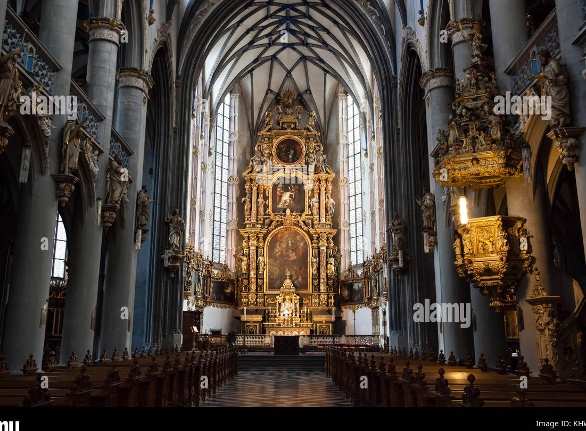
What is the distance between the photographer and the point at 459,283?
12533mm

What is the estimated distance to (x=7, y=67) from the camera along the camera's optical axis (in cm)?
718

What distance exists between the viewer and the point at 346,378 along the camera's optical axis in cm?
1230

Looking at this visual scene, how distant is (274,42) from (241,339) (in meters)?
16.0

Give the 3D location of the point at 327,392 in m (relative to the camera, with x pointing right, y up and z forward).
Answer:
(0.75, -3.92, 12.45)

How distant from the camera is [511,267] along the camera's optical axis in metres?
8.73

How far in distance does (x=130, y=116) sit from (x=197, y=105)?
12076 mm

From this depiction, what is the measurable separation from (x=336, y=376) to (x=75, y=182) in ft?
27.6

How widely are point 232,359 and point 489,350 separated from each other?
29.9 feet

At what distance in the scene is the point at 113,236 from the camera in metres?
14.1

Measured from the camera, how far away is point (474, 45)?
393 inches

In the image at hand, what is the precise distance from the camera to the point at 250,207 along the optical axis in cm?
3365

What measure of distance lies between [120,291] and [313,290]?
1943 cm

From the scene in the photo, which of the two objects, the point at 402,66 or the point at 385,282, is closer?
the point at 402,66

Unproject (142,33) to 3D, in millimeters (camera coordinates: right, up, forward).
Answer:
(-4376, 5296, 16015)

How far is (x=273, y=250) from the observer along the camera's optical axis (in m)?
33.2

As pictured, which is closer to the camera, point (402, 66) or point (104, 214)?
point (104, 214)

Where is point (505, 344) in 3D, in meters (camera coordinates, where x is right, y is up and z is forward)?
(3.91, -2.36, 10.38)

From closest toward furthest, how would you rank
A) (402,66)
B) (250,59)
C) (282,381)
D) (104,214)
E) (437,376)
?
(437,376), (104,214), (282,381), (402,66), (250,59)

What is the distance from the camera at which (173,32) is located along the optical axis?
20.8m

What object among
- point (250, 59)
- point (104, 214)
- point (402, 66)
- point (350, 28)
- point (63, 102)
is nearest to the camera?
point (63, 102)

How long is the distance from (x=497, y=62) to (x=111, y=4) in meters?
8.79

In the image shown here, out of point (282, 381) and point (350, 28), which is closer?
point (282, 381)
